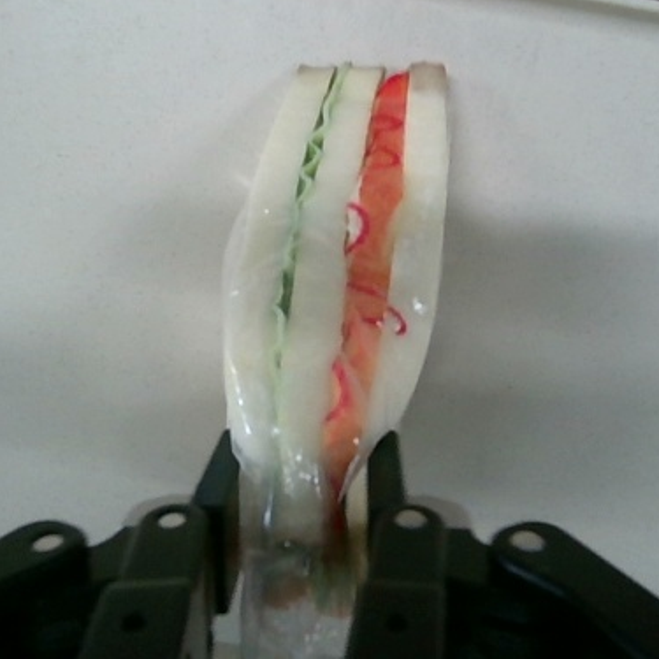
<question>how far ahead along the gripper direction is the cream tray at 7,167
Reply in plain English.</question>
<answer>Along the gripper's pointing direction, the cream tray at 7,167 lies ahead of the fingertips by 6.5 cm.</answer>
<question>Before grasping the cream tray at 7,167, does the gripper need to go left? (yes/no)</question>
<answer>yes</answer>
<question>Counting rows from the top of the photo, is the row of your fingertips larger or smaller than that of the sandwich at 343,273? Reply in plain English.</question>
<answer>The row number is larger for the fingertips.</answer>
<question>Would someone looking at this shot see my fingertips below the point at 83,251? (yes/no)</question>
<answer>Yes.</answer>
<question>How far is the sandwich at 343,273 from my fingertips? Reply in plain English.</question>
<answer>The distance separating the sandwich at 343,273 from the fingertips is 5.0 cm.</answer>
